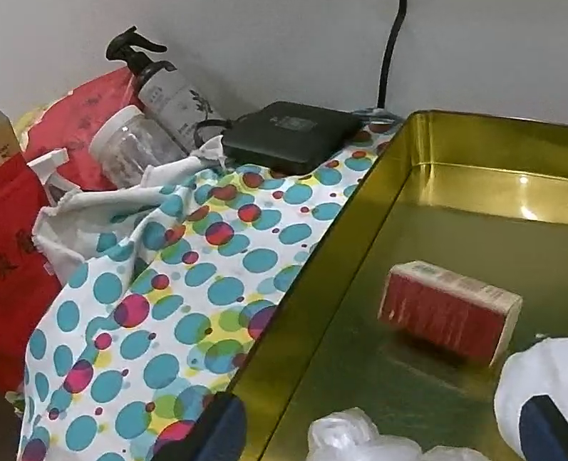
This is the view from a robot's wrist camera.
* **the spot at pixel [394, 385] compared to the spot at pixel [77, 31], nearer:** the spot at pixel [394, 385]
* **farthest of the spot at pixel [242, 70] and the spot at pixel [465, 145]:** the spot at pixel [242, 70]
* **the spot at pixel [311, 139] camera distance:** 39.8 cm
* **camera range to the spot at pixel [455, 213]:** 29.0 cm
* **the spot at pixel [436, 137] depth from viewpoint:** 33.0 cm
